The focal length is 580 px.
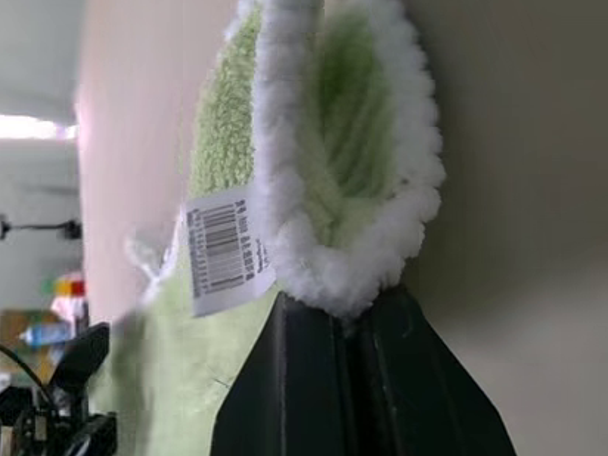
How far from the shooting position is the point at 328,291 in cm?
7.5

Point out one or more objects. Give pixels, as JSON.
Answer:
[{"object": "barcode label", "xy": [222, 253]}]

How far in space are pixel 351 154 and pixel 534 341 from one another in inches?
1.92

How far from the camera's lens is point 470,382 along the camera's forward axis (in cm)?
6.8

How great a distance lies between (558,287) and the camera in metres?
0.104

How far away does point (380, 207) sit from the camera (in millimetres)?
94

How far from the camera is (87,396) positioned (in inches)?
16.63

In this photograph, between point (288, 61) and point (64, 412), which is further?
point (64, 412)

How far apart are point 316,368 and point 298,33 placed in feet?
0.205

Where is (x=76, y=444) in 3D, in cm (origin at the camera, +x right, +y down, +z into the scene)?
(-15.2, 14.5, 37.4)

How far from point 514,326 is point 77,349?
0.374 metres

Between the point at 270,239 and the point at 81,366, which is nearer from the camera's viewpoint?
the point at 270,239

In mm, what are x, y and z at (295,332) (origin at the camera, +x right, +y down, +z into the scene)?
(-1, 13, 70)

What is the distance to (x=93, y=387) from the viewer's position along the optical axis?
422 millimetres

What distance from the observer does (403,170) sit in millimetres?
100

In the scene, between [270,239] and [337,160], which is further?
[337,160]

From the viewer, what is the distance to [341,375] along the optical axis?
0.224 feet
